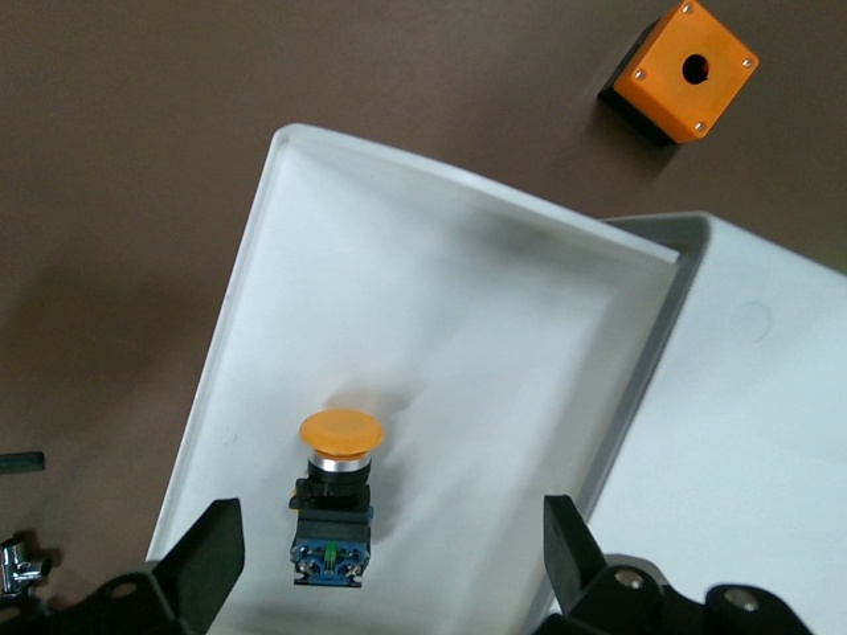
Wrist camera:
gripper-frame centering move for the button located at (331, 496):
Left by 1.2 in, then down by 1.1 in
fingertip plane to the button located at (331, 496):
2.5 in
